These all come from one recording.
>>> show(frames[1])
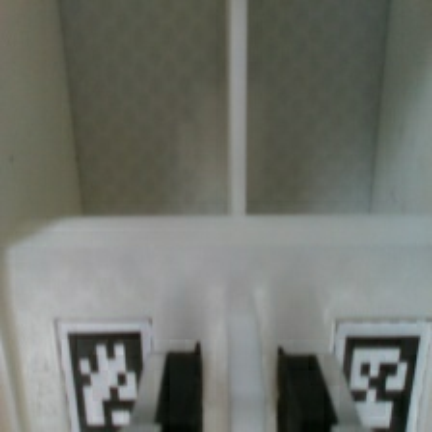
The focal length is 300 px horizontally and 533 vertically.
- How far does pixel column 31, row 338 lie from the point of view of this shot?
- Approx. 0.076 m.
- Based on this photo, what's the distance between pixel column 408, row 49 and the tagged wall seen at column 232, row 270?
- Approx. 0.082 m.
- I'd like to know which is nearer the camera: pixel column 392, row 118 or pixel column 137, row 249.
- Pixel column 137, row 249.
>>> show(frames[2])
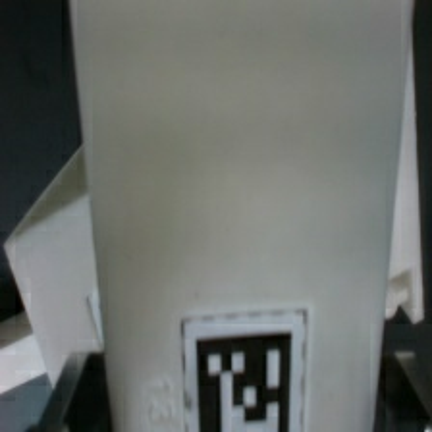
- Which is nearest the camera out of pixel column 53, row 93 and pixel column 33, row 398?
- Pixel column 53, row 93.
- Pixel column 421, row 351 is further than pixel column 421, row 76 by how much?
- Approx. 0.046 m.
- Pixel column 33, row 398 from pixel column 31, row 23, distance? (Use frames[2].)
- Approx. 0.171 m.
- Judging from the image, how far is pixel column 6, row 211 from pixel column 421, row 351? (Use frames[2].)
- Approx. 0.350 m.
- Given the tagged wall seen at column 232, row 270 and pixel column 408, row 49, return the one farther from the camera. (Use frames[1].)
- Pixel column 408, row 49.
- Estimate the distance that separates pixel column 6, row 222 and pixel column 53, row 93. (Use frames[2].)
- Approx. 0.072 m.
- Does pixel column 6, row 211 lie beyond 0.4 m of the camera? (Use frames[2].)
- No.
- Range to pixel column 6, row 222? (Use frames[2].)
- Approx. 0.237 m.
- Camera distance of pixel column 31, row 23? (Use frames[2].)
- Approx. 0.208 m.
